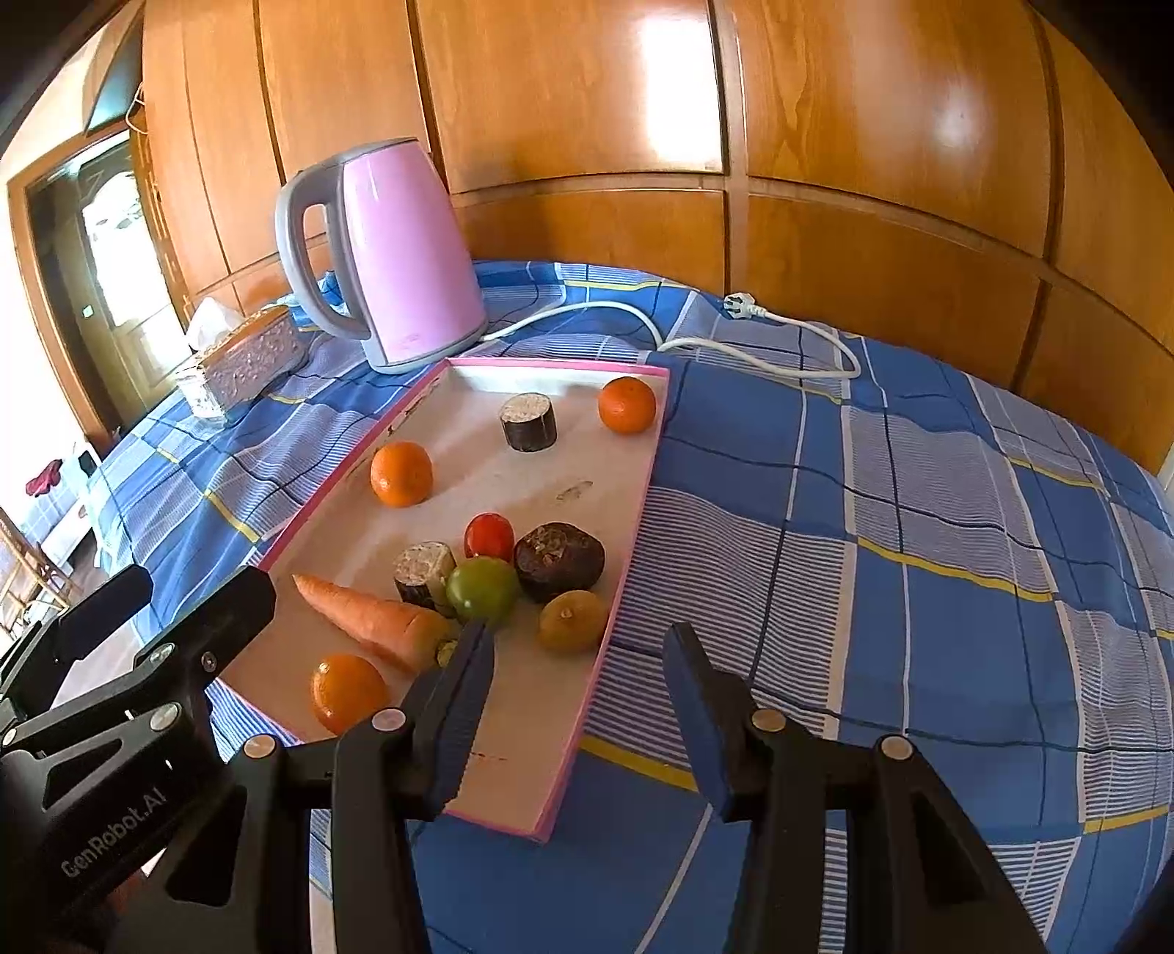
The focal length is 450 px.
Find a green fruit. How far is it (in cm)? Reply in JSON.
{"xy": [483, 588], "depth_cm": 18.3}
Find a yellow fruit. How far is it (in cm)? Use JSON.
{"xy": [572, 624], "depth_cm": 17.5}
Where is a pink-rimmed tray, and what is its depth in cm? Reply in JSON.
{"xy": [588, 481], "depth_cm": 26.4}
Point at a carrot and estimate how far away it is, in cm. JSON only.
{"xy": [405, 634], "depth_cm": 16.7}
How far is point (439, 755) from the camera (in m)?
0.067
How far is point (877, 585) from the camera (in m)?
0.196
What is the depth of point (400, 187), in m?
0.302
